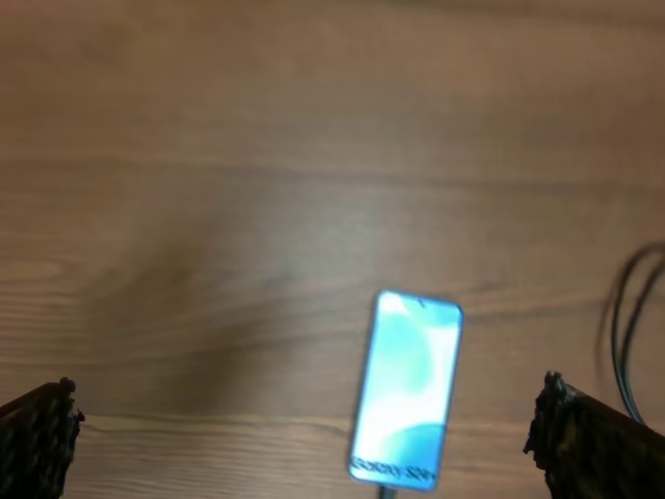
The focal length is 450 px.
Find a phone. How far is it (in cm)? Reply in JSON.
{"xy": [417, 320], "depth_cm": 38.0}
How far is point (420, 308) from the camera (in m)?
0.381
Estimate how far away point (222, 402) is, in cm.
37.2
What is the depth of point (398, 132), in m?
0.399
